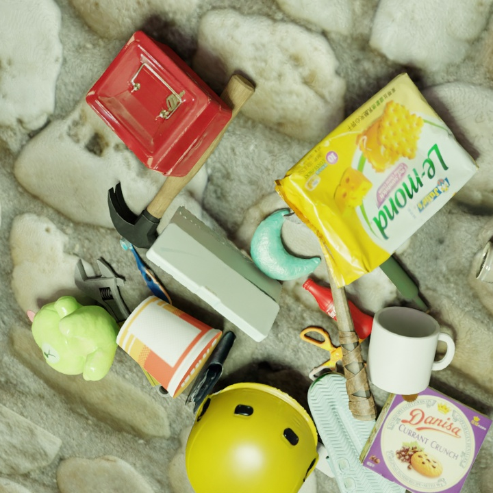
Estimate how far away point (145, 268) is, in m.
0.99
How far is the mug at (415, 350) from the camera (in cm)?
88.9
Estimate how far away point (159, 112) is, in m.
0.79
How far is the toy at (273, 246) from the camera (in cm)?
91.8
